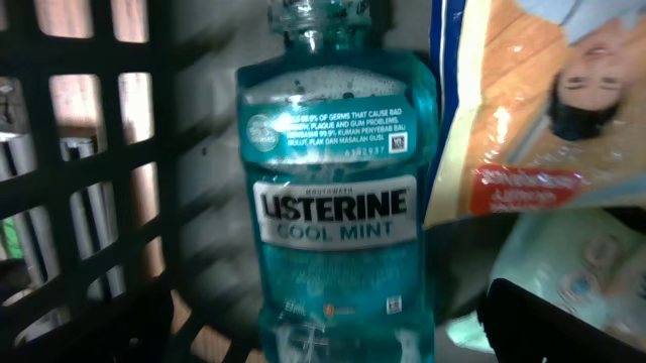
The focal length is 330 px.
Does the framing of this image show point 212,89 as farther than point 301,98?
Yes

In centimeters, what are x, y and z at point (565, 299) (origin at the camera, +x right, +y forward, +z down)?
(9.0, 12.1, 4.4)

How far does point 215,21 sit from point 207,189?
0.071m

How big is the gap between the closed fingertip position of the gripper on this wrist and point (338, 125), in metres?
0.051

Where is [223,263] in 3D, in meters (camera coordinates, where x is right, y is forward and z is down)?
(-0.051, 0.163, 0.041)

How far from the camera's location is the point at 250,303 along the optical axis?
16.8 centimetres

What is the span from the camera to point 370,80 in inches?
3.85

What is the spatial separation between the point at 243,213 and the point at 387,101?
0.088 metres

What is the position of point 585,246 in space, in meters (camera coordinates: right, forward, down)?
(0.095, 0.119, 0.024)

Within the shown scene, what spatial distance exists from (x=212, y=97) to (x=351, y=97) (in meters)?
0.069

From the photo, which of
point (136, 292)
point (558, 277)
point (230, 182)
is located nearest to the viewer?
point (136, 292)

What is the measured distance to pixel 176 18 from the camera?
0.126m

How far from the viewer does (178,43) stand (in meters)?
0.130

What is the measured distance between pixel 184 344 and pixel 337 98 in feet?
0.424

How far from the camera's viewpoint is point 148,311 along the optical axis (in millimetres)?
89

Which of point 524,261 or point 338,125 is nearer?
point 338,125

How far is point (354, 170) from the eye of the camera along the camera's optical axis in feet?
0.335

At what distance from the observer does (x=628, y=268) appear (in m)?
0.117

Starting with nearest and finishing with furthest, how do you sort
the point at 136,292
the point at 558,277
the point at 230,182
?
the point at 136,292 < the point at 558,277 < the point at 230,182

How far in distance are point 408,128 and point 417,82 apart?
1.5cm

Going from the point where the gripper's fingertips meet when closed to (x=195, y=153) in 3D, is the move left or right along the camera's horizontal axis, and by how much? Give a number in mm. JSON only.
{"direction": "left", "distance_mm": 58}

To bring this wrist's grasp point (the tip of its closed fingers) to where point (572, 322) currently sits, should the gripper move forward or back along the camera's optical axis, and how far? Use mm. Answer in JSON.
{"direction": "back", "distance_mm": 28}

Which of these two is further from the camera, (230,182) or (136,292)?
(230,182)

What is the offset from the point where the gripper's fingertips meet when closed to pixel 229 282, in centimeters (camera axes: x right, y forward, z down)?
(-4.8, 7.1, 1.7)

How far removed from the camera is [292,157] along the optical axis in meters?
0.103

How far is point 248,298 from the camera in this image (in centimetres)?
16.8

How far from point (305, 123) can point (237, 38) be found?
0.055m
